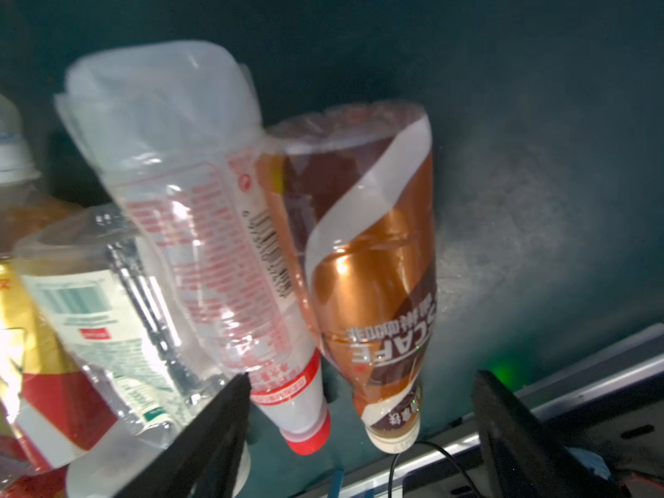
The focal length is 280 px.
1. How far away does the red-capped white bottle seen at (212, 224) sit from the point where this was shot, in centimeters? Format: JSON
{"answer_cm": 9.6}
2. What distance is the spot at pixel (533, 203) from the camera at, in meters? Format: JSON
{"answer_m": 0.117}
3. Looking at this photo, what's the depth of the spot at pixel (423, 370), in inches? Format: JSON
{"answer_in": 6.8}
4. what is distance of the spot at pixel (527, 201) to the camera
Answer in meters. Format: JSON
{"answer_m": 0.117}
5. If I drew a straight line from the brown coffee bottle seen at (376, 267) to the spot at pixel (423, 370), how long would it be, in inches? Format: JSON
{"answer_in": 4.6}
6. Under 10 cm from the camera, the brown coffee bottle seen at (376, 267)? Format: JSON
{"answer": true}
